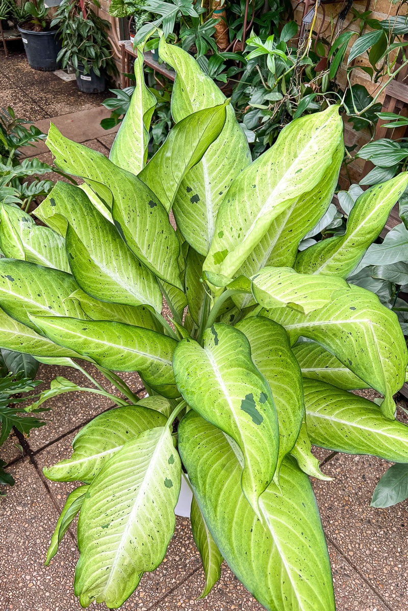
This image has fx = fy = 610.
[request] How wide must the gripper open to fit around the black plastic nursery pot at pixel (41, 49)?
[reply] 0.23 meters
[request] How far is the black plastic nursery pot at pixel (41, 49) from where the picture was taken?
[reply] 3.81 meters
